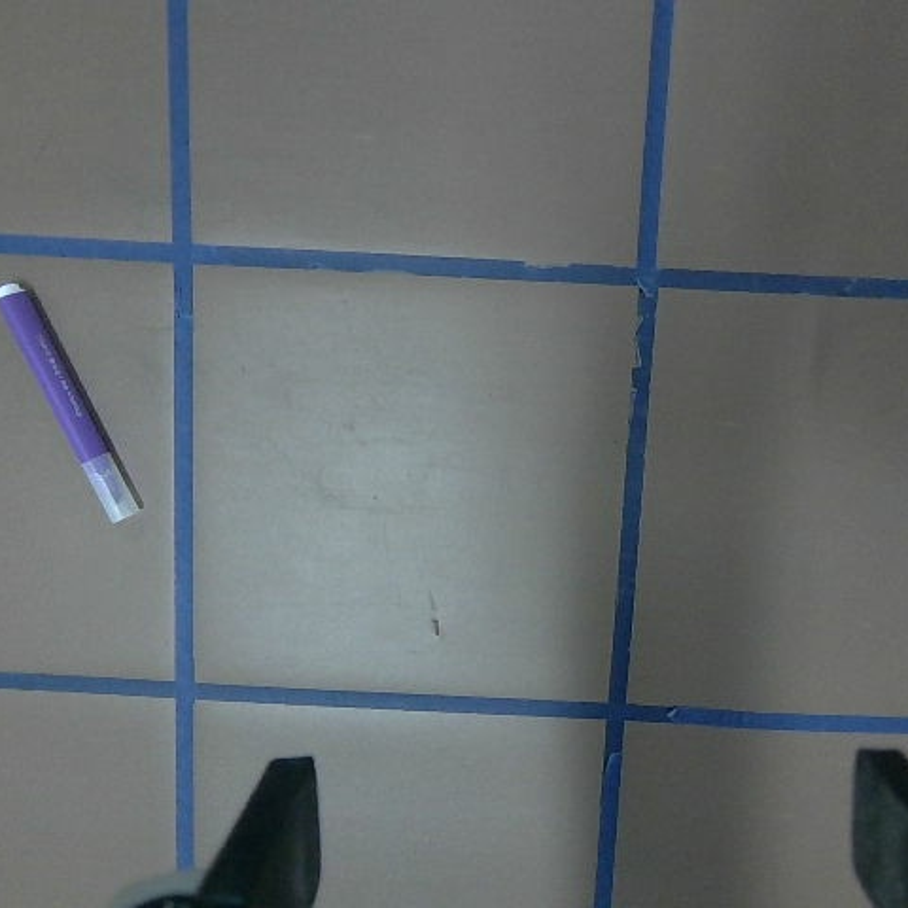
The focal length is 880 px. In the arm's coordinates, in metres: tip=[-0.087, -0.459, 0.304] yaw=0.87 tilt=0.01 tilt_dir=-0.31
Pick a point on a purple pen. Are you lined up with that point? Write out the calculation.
Purple pen: at (34, 335)
Going straight down, the gripper lands at: (538, 494)
Error right in the picture: about -0.258 m
Error up in the picture: about 0.091 m
Picture right, in the arm's axes = (cos(yaw), sin(yaw)) = (cos(0.87), sin(0.87)) = (0.645, 0.764)
Picture up, in the arm's axes = (-sin(yaw), cos(yaw)) = (-0.764, 0.645)
Move = error right * picture right + error up * picture up = -0.258 * (0.645, 0.764) + 0.091 * (-0.764, 0.645) = (-0.236, -0.138) m
Goal = tip + move = (-0.087, -0.459) + (-0.236, -0.138) = (-0.323, -0.597) m
Distance to move = sqrt((-0.236)^2 + (-0.138)^2) = 0.273 m
Lined up (within 0.02 m)? 0.273 >= 0.02, so no
